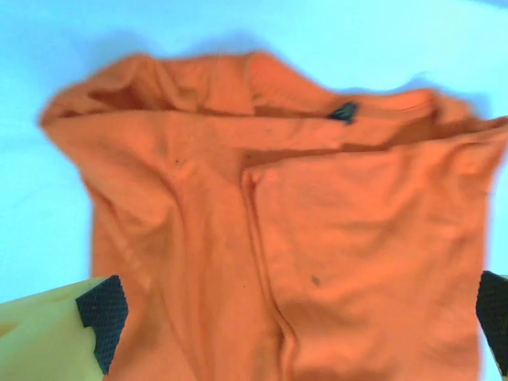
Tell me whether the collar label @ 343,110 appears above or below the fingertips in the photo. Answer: above
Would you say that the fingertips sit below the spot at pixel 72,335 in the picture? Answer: no
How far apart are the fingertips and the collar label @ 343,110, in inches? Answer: 6 inches
